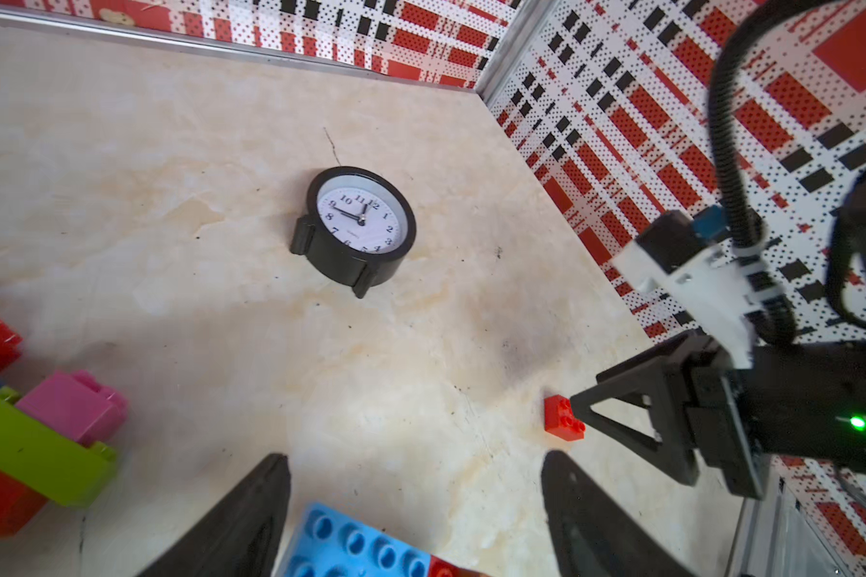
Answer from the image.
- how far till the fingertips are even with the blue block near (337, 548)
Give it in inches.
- 0.6 in
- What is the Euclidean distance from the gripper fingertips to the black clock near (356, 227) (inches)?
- 9.2 in
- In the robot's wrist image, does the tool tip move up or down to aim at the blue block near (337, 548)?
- down
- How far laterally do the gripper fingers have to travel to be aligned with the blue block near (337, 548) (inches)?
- left 1.3 in
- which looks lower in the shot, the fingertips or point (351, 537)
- point (351, 537)
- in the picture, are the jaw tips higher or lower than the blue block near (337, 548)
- higher
